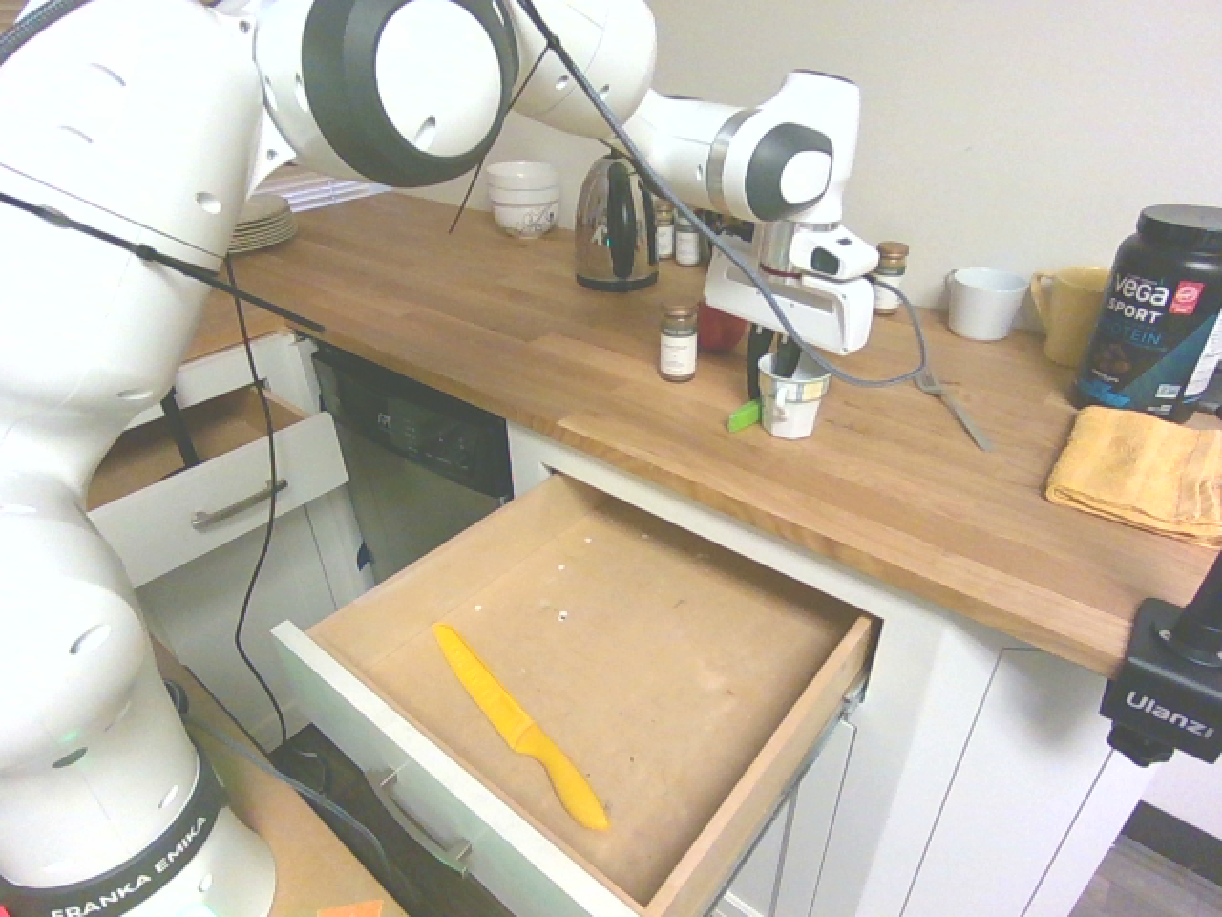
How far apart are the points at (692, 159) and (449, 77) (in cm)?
37.9
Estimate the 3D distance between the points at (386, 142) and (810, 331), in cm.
53.3
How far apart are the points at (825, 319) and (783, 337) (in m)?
0.062
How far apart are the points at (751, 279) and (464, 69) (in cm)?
51.9
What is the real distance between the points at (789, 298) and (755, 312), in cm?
4.8
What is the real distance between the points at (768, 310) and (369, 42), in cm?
55.8
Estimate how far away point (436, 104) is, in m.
0.346
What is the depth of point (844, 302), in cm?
73.1
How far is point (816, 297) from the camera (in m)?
0.763
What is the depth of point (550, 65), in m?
0.456
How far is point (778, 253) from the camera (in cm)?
75.0
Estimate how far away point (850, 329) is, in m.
0.740
